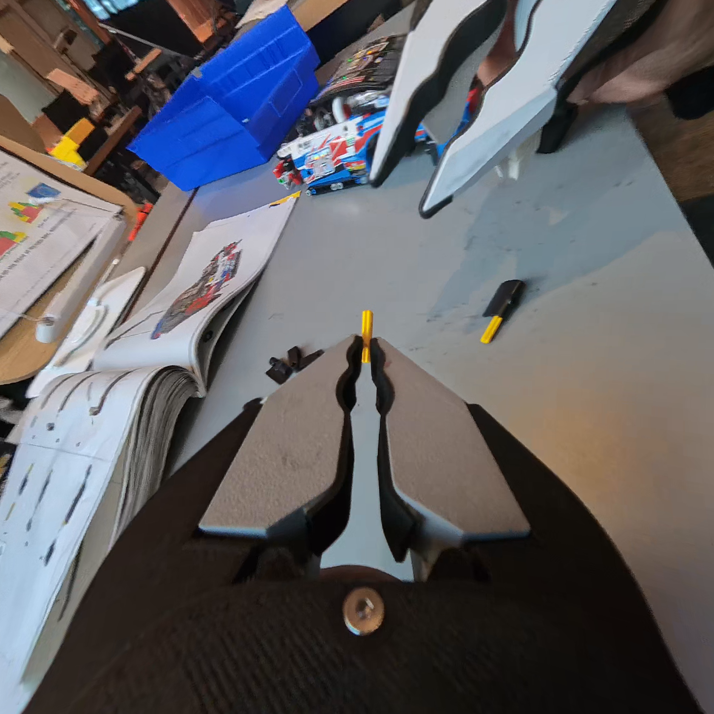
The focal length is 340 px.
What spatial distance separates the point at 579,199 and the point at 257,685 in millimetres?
262

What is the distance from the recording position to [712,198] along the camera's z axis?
0.269m

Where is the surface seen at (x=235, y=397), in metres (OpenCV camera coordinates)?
(-0.098, 0.034, 0.282)

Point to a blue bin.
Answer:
(233, 105)

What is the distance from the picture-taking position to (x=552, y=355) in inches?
6.63

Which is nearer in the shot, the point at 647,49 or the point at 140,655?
the point at 140,655

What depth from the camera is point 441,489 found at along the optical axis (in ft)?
0.230

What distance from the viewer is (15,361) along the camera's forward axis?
37.8 centimetres

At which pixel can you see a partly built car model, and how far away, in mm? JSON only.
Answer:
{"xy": [330, 158], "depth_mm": 351}

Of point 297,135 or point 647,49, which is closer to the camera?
point 647,49

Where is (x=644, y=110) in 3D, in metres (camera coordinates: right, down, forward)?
(0.921, -0.779, 1.097)

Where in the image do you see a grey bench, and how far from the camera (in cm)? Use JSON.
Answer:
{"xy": [534, 406], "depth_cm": 16.0}

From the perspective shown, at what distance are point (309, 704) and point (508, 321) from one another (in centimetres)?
18.7

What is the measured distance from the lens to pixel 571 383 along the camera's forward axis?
157 millimetres

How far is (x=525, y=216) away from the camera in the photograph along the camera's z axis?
0.224 metres

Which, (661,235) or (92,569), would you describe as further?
(92,569)

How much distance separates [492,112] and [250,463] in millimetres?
160

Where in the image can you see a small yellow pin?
(366,333)

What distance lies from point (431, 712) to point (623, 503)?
128 mm

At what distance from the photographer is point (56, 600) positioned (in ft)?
0.702

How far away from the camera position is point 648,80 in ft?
0.591
